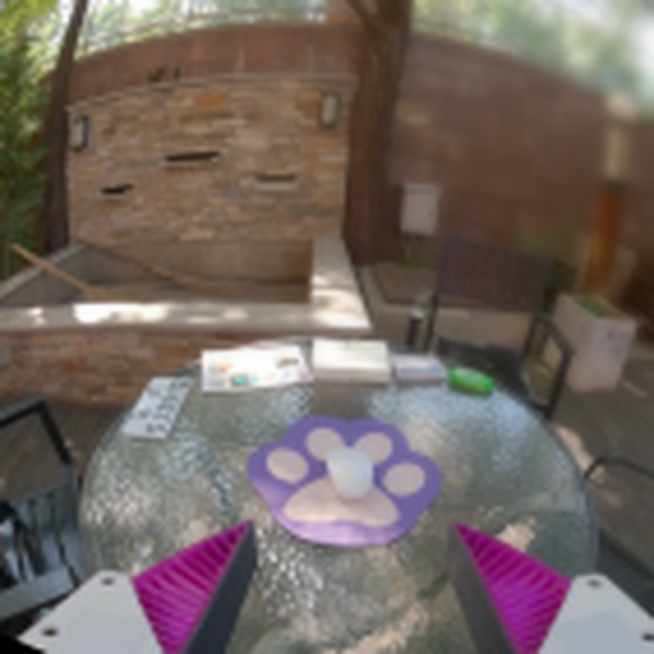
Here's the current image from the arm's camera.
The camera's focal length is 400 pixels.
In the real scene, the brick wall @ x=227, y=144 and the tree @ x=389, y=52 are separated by 1.49 meters, point to point.
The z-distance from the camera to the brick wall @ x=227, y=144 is 3.05 meters.
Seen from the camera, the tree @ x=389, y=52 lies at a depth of 2.56 meters.
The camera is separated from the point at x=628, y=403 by 2.08 meters.
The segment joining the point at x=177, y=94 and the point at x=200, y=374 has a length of 3.11 meters.
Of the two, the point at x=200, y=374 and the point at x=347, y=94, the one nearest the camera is the point at x=200, y=374.
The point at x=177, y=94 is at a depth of 2.81 meters.
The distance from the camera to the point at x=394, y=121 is 2.94 meters.
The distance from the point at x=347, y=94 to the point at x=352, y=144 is 0.45 meters.
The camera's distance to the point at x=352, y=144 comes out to 3.06 meters.
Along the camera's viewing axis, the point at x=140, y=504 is 0.46 meters out.
